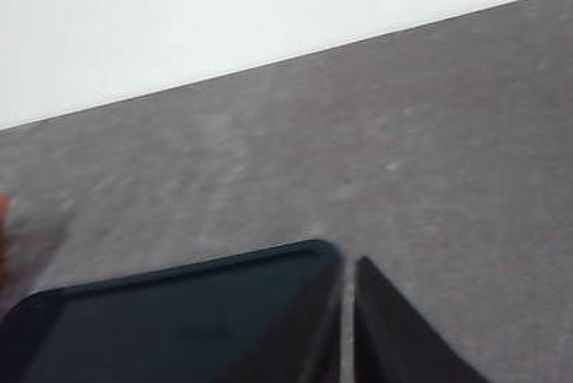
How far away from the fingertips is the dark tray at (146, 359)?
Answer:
34.9 centimetres
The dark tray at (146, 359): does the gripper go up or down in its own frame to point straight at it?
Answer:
down
